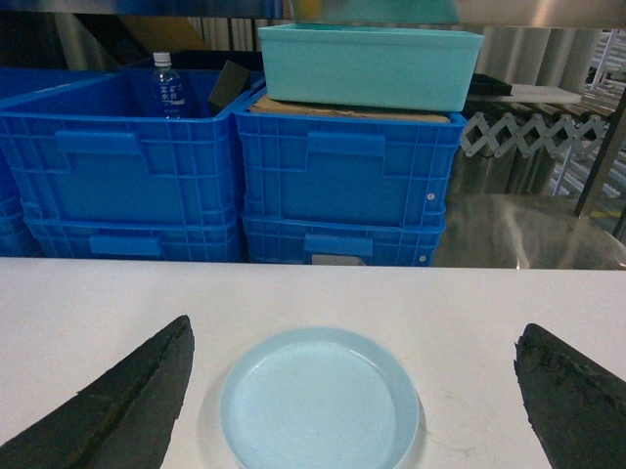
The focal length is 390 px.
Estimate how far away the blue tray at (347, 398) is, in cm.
37.8
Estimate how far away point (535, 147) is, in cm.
122.2
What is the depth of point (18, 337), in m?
0.448
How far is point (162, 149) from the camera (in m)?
0.518
